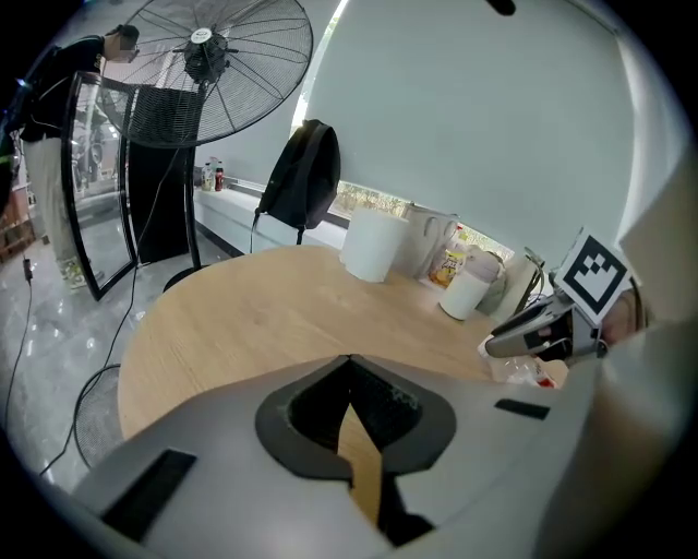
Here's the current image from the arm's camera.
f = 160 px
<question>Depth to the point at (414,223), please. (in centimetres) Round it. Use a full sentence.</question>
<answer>The camera sees the point at (414,223) at a depth of 39 cm.</answer>
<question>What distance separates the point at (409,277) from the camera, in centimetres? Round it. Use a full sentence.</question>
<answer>The point at (409,277) has a depth from the camera of 39 cm.</answer>
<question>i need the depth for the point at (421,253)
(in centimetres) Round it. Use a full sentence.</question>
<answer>The point at (421,253) is at a depth of 47 cm.</answer>
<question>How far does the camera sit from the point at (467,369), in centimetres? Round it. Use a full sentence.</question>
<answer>The point at (467,369) appears at a camera distance of 18 cm.</answer>
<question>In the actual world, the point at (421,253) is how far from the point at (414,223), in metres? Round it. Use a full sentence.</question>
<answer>The segment joining the point at (421,253) and the point at (414,223) has a length of 0.11 m.</answer>
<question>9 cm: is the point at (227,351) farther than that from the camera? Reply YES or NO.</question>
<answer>YES</answer>
